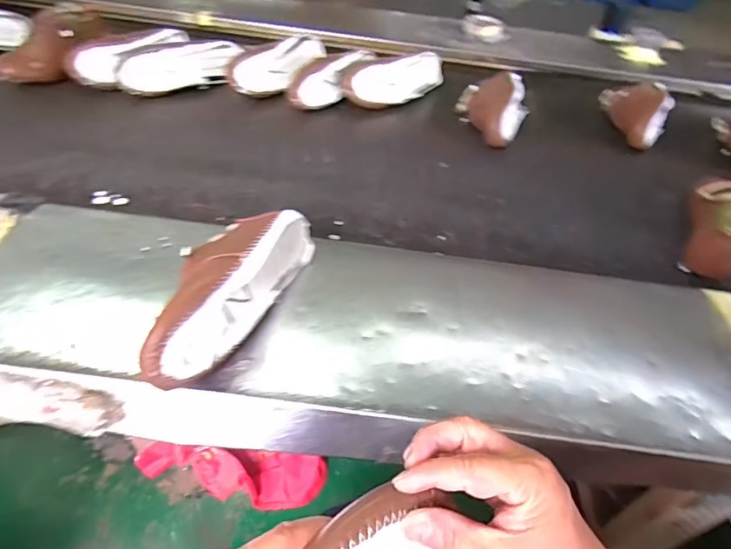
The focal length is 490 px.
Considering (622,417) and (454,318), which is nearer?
(622,417)

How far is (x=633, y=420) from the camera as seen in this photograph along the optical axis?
448mm

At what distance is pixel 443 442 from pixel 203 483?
853mm

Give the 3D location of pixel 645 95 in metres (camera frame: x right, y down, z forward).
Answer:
(0.508, -0.324, 0.890)

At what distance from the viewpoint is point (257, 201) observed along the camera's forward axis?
0.67 metres

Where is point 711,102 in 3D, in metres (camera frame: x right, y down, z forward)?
(0.761, -0.377, 1.079)

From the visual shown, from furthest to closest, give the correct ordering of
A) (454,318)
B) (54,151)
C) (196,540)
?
(196,540) > (54,151) > (454,318)

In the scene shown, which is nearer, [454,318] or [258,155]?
[454,318]

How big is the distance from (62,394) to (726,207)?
0.78 meters

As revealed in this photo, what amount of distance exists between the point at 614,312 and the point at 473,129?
46.9 cm

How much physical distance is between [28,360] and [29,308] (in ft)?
0.22

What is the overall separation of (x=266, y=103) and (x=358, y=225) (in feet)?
1.16

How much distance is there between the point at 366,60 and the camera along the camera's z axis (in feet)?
2.98

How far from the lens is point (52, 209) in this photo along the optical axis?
0.57 metres

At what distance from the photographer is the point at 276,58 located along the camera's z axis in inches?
34.09

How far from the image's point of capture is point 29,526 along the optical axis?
936 millimetres

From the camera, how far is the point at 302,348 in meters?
0.48

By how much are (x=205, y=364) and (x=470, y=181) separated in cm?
50.1

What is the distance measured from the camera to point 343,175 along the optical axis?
2.415 feet

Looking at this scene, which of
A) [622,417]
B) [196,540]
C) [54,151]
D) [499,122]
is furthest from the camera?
[196,540]

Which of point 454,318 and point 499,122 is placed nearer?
point 454,318

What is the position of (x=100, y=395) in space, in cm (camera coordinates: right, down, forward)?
(-23.0, 10.5, 42.5)

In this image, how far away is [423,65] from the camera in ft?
3.03
